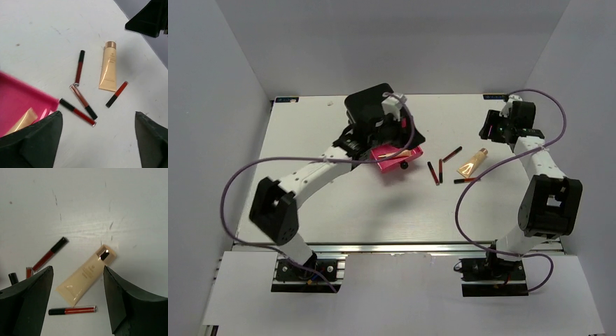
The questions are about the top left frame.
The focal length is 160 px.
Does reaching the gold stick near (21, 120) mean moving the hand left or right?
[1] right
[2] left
[2]
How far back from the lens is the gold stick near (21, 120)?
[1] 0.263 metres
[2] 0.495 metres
[1]
